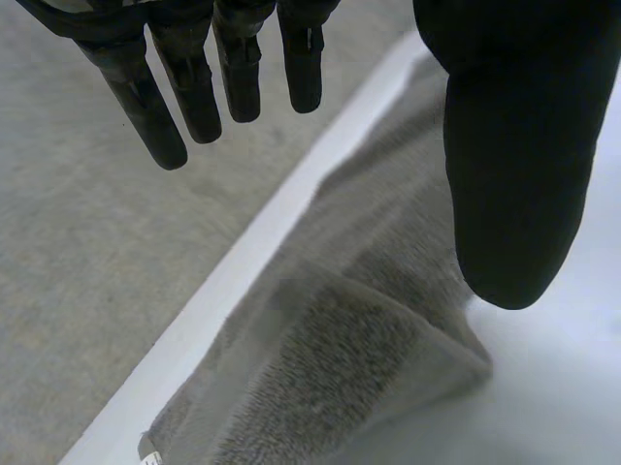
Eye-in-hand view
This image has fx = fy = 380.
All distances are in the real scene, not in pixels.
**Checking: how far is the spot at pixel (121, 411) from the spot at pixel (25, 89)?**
Roughly 487 mm.

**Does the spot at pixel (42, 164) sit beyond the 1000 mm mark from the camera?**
No.

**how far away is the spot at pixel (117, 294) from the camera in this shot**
It's roughly 603 mm from the lens.

